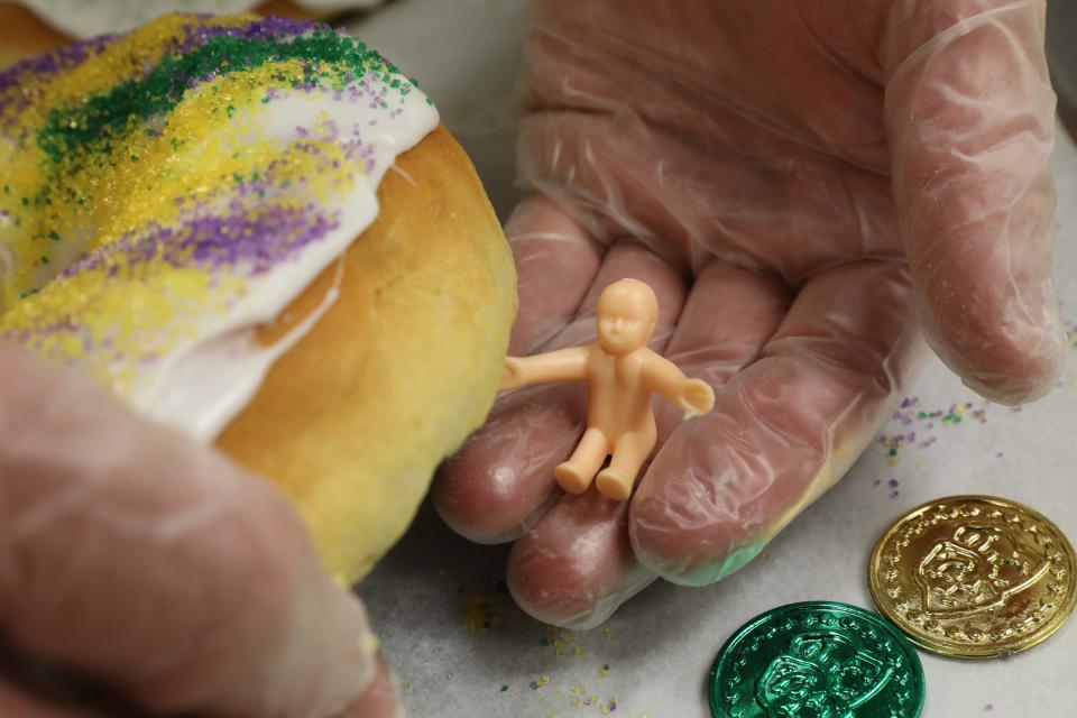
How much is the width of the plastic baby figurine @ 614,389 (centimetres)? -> 2.8 centimetres.
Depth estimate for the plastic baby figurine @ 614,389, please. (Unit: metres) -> 0.235 metres.
